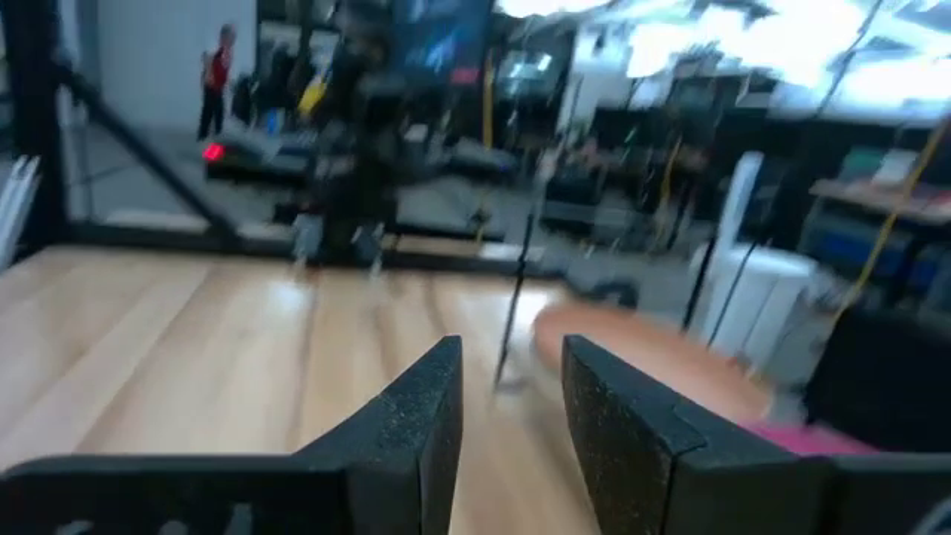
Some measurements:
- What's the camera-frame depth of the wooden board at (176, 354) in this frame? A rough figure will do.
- Roughly 44 centimetres
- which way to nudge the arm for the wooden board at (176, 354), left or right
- Left
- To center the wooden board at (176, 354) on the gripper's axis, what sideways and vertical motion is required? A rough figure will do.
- Left: 28 centimetres; down: 17 centimetres
